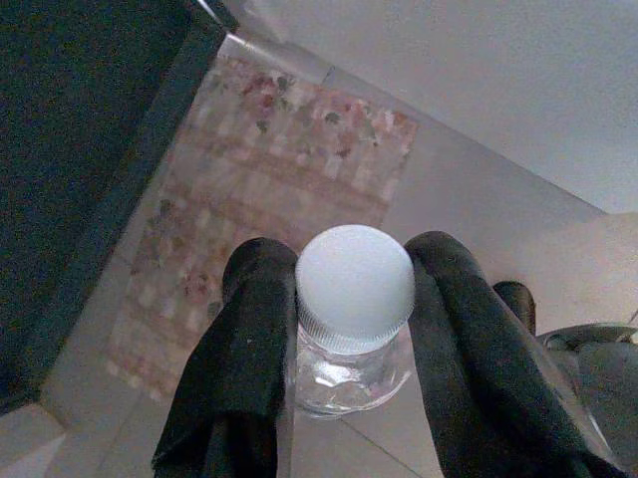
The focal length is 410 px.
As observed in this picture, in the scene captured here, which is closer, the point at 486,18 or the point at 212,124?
the point at 486,18

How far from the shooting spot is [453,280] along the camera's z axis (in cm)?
7.5

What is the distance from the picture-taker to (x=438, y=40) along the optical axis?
0.449 metres

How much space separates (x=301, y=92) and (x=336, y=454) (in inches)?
24.52

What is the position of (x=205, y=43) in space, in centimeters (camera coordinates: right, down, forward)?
(-20.6, -34.2, 69.0)

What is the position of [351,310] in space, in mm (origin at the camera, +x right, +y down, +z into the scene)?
(6, 15, 88)

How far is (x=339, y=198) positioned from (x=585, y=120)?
1.201ft

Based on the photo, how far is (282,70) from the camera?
705 mm

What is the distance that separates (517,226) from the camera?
61.7cm

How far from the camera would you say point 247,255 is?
89 mm

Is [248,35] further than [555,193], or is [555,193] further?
[248,35]

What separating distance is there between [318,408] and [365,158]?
585 mm

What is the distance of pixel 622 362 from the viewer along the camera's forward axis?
248 mm

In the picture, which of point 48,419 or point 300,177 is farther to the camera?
point 48,419

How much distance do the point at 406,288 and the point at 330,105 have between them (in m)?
0.646

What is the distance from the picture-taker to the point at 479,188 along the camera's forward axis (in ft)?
2.071

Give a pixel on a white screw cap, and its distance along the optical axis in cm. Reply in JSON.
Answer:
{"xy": [356, 287], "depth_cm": 8.8}

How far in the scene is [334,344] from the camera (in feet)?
0.299

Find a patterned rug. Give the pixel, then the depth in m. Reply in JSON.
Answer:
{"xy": [269, 180], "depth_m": 0.713}
